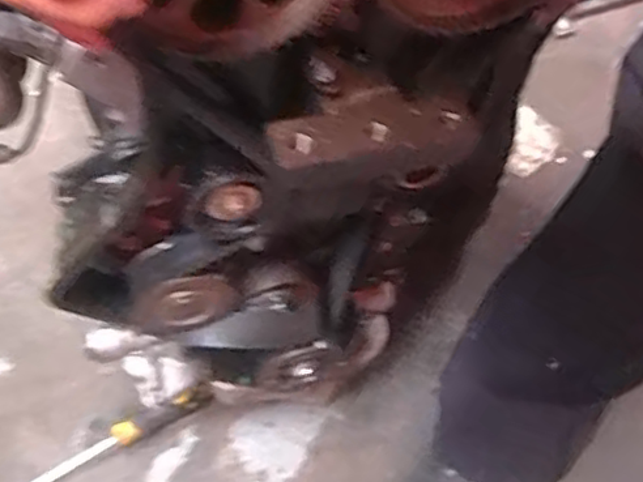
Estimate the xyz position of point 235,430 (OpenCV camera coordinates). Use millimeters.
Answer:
(-88, 189, 780)

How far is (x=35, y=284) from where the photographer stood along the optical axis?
84.5 cm

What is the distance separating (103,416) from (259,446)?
16.2 cm

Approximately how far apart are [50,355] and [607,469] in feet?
1.904

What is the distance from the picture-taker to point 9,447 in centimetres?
74.6

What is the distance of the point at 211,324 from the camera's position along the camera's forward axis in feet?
1.758

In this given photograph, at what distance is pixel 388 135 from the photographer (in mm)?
378

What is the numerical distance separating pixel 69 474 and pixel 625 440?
56.5cm

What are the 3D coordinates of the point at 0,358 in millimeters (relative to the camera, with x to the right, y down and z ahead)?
(-341, 124, 798)

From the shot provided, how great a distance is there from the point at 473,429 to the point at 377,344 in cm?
10.8

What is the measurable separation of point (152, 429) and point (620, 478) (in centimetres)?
46.9

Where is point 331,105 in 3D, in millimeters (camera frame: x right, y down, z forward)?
(4, -68, 385)

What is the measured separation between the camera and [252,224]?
46.1 cm

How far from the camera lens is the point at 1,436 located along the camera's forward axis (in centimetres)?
74.9

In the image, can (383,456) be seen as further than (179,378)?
Yes

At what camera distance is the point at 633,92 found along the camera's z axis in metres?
0.534

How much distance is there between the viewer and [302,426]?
0.789 meters

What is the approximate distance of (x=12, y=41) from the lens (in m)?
0.353

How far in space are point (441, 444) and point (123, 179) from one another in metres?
0.379
